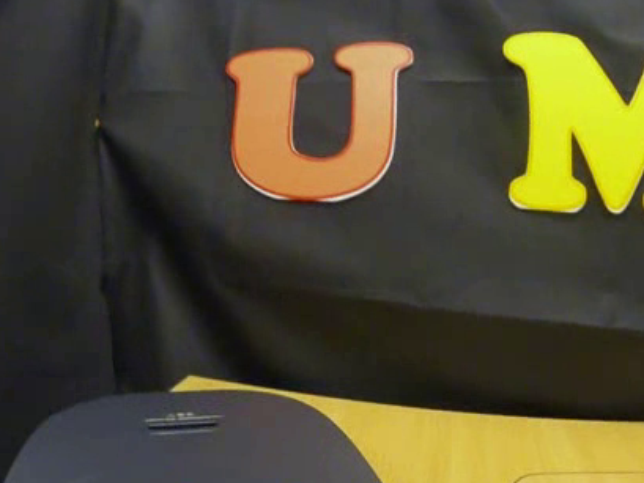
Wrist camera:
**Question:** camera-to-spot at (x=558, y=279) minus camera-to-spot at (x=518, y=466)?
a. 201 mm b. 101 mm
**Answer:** b

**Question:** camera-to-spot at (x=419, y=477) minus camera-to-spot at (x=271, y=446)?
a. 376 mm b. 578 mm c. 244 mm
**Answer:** c

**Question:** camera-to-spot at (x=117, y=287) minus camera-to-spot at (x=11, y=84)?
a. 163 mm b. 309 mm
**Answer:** a

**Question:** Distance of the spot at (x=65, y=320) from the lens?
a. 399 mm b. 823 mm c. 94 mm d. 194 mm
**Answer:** b

